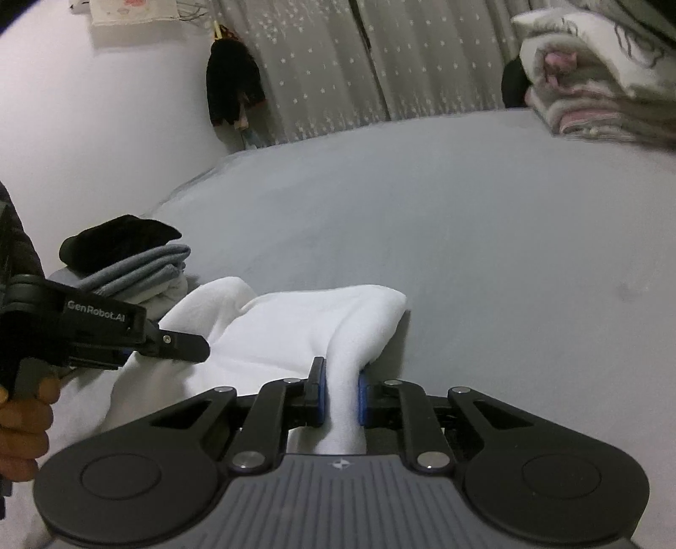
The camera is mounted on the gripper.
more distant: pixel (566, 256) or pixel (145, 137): Pixel (145, 137).
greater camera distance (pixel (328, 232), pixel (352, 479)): Pixel (328, 232).
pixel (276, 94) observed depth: 7.0ft.
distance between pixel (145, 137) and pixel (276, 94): 3.6ft.
